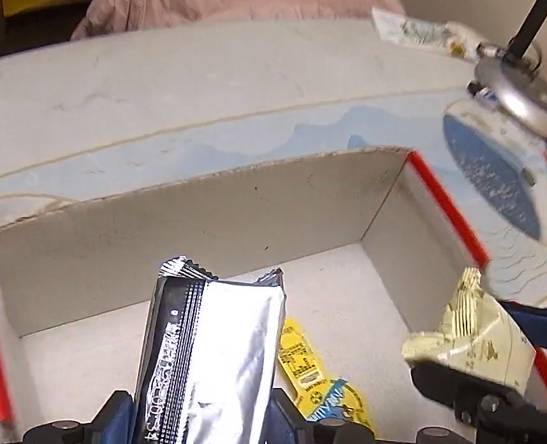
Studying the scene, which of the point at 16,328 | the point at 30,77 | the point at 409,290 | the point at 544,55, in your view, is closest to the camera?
the point at 16,328

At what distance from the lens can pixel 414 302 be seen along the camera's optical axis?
0.341 metres

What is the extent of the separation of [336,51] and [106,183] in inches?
14.10

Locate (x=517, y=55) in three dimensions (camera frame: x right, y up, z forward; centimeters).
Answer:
(38.0, 26.4, 63.7)

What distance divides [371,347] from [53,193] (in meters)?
0.273

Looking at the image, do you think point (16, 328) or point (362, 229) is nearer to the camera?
point (16, 328)

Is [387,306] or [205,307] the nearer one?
[205,307]

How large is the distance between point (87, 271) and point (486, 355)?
8.41 inches

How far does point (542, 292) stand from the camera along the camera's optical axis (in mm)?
419

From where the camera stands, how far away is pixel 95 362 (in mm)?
278

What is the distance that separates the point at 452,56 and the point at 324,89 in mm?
292

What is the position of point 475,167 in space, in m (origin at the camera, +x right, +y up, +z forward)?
(0.229, 0.067, 0.507)

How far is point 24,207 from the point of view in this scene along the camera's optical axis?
33.9 centimetres

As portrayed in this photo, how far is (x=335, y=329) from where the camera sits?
0.336 m

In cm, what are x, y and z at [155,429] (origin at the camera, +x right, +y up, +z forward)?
(-3.3, -6.0, 12.7)

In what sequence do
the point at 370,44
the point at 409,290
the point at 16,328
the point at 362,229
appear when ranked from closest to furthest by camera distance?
1. the point at 16,328
2. the point at 409,290
3. the point at 362,229
4. the point at 370,44

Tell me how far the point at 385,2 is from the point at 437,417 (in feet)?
2.080

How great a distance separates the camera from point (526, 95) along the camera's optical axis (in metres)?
0.610

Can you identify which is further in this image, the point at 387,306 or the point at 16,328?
the point at 387,306

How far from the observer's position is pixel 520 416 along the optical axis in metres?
0.133

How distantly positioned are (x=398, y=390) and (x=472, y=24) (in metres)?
0.812

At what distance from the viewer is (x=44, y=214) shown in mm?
213

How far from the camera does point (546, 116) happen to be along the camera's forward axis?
601 millimetres
